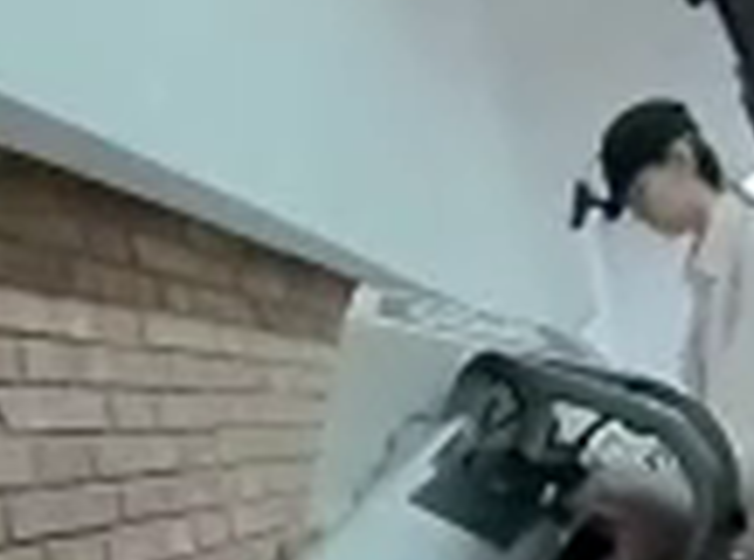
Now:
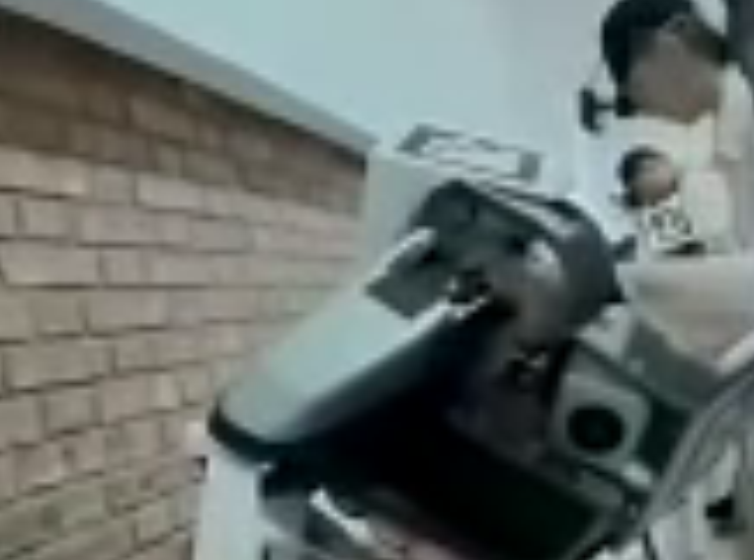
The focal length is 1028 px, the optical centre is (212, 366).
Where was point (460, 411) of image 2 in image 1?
moved
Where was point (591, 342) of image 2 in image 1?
moved
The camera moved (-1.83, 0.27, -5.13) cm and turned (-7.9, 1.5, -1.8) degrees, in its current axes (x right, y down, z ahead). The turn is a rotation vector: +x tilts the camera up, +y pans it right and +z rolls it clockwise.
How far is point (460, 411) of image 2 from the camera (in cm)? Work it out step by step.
Same point in image 1: it moved, so can't triangulate
Estimated depth ≈ 34.7 cm
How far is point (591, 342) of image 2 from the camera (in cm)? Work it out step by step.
Same point in image 1: it moved, so can't triangulate
Estimated depth ≈ 32.3 cm
